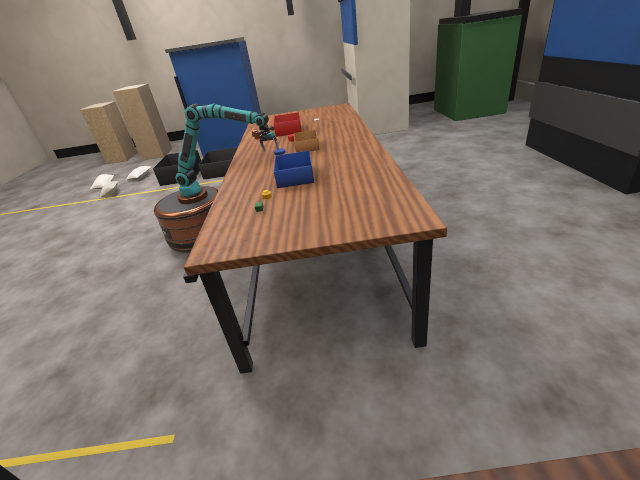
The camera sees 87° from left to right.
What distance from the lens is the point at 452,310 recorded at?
209.1 cm

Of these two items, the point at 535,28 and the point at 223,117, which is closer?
the point at 223,117

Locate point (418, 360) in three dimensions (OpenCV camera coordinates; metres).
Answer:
(0.536, 0.656, 1.824)

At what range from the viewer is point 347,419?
5.265 feet

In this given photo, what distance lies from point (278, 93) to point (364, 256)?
506.5 centimetres

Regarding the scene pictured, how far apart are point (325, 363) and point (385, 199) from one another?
0.968 m

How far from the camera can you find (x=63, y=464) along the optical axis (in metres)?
1.602

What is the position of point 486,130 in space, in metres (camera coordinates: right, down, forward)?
(2.425, -1.595, 4.879)

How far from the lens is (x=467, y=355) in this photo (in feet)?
5.940

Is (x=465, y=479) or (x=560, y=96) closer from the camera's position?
(x=465, y=479)

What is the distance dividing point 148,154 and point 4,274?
3.262m

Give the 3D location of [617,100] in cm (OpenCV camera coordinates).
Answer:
(253.2, -118.7, 285.1)

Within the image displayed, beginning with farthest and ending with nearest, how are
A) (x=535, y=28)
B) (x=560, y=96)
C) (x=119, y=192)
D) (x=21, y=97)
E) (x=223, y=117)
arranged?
(x=21, y=97) → (x=535, y=28) → (x=119, y=192) → (x=560, y=96) → (x=223, y=117)

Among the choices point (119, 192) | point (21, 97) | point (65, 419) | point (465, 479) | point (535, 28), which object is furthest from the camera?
point (21, 97)

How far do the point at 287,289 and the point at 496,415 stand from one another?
1.471 m

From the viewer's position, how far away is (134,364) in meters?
2.062

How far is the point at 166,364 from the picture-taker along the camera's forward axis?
6.657ft

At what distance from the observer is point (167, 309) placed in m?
2.457

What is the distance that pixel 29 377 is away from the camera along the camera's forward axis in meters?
2.085

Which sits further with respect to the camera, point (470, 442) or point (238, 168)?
point (238, 168)

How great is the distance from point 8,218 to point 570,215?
6.417m

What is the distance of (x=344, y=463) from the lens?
144.7 cm

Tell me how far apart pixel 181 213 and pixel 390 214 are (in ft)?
6.307
